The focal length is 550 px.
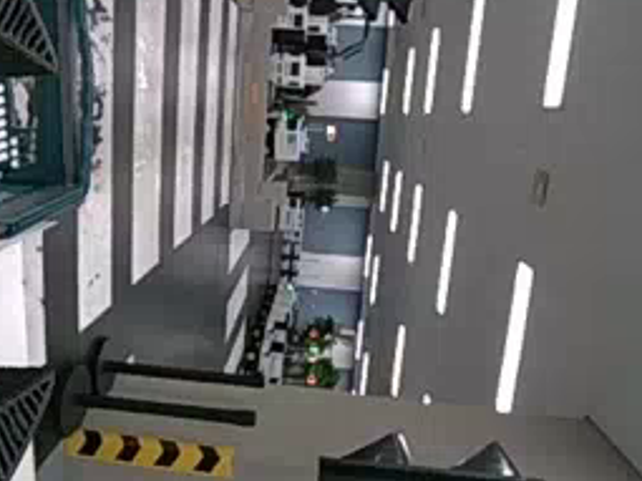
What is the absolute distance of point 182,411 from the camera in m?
2.450

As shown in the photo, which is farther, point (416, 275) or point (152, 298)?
point (416, 275)

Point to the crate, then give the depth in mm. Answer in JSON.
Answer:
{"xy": [79, 109], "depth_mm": 412}

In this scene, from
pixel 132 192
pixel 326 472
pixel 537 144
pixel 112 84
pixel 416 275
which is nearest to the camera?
pixel 326 472

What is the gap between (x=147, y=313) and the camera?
3643 millimetres

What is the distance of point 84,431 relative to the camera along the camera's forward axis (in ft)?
8.258

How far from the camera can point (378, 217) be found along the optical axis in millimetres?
12011

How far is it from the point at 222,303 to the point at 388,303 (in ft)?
14.001

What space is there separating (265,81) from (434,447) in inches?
229.39

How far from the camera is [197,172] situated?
4727mm

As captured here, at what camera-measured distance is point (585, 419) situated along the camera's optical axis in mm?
3265

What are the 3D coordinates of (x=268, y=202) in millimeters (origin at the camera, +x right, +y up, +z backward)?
(-692, 485, -6930)

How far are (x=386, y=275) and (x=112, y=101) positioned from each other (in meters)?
8.790

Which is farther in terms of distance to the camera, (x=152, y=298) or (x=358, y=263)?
(x=358, y=263)

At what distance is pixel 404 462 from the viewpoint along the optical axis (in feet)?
6.292

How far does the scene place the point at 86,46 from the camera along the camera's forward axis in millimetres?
397

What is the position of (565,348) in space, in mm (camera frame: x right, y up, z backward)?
(1493, -668, -3605)

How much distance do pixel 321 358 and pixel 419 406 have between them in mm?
7878
